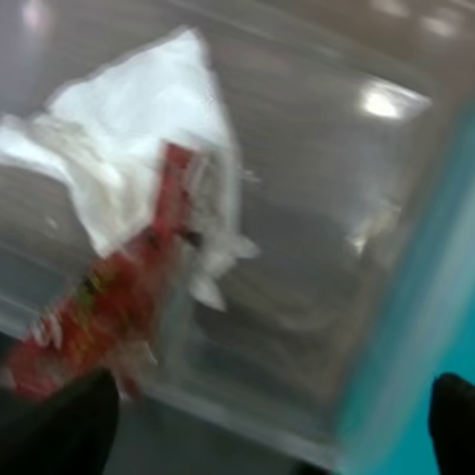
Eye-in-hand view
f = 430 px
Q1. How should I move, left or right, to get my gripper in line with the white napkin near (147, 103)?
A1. In the photo, the white napkin near (147, 103) is found to the left of the gripper.

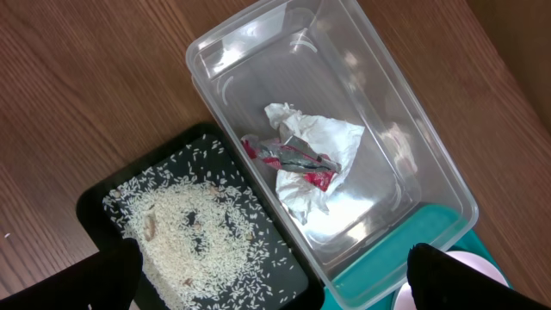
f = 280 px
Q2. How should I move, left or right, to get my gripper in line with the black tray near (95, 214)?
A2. In the photo, the black tray near (95, 214) is found to the left of the gripper.

